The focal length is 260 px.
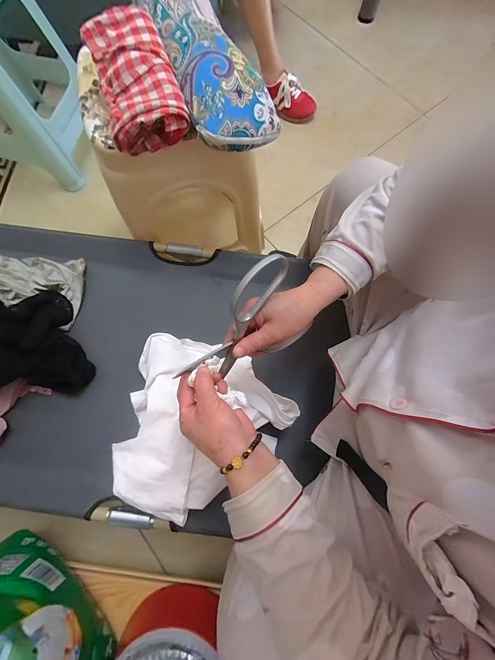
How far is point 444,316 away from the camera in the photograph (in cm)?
26.1

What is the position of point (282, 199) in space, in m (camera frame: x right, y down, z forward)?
(0.117, -0.450, 0.886)

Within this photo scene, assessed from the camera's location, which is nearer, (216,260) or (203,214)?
(216,260)

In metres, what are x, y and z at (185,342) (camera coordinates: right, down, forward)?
(-0.131, 0.024, 0.548)

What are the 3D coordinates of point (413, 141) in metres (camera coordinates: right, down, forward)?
(0.642, -0.738, 1.012)

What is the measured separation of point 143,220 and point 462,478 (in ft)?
1.97

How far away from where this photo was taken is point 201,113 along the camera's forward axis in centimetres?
35.9

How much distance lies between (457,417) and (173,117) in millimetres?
472

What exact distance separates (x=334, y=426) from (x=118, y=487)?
352mm

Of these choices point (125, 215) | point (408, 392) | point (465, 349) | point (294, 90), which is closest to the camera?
point (465, 349)

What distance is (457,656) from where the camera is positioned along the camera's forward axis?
200 millimetres

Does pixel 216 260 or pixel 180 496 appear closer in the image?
pixel 180 496

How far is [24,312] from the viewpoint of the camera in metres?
0.51

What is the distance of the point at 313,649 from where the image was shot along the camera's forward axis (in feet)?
0.70

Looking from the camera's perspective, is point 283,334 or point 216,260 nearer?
point 283,334

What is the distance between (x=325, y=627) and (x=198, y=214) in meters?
0.98

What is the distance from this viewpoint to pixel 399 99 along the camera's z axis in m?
0.97

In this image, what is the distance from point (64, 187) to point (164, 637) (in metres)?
1.22

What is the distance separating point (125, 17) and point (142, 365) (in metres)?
0.55

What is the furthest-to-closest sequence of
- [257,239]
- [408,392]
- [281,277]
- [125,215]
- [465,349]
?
[257,239], [125,215], [281,277], [408,392], [465,349]

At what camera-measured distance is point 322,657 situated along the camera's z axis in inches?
8.35

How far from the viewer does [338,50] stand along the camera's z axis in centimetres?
102.0

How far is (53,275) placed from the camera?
54.5 cm
